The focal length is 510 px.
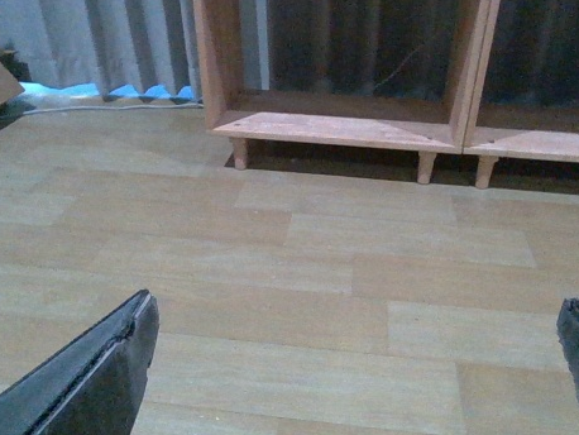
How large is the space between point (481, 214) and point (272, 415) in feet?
2.186

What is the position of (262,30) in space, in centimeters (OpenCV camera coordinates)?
(-7.2, -50.3, 135.3)

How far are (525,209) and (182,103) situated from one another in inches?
42.65

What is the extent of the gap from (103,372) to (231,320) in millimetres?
789

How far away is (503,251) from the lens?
993mm

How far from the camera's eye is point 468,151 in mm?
1139

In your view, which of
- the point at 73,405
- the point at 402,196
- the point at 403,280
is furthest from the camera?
the point at 402,196

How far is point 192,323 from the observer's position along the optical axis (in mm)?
849

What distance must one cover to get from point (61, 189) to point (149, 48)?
1.778 ft

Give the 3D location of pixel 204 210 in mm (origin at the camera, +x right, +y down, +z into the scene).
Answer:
(-187, -16, 1124)

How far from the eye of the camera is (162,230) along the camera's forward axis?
1.059 m

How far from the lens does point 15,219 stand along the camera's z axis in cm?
109.8

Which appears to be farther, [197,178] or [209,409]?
[197,178]

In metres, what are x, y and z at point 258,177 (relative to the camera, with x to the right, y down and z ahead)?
(-0.075, -0.098, 1.244)

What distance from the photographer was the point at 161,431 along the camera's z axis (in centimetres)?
67.5

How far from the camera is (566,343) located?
0.320 ft

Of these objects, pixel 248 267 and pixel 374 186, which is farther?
pixel 374 186

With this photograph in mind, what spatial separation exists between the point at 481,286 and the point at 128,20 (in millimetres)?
1172

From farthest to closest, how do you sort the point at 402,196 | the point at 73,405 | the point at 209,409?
the point at 402,196
the point at 209,409
the point at 73,405

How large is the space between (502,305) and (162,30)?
1.166m

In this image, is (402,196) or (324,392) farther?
(402,196)

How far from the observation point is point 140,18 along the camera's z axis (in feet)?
4.762

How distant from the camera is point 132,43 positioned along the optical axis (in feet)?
4.796
